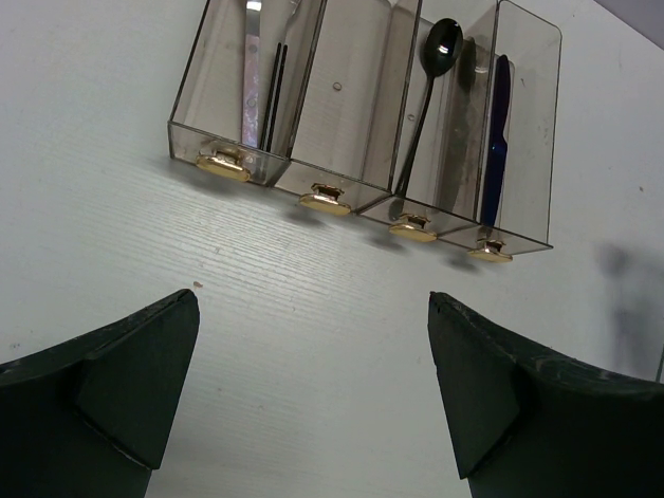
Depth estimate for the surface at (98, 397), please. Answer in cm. 8.5
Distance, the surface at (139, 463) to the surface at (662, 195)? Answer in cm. 63.6
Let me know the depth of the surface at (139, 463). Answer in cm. 10.3
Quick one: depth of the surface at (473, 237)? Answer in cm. 36.4
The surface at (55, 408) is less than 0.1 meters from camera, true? Yes.
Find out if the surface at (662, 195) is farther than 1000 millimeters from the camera No.
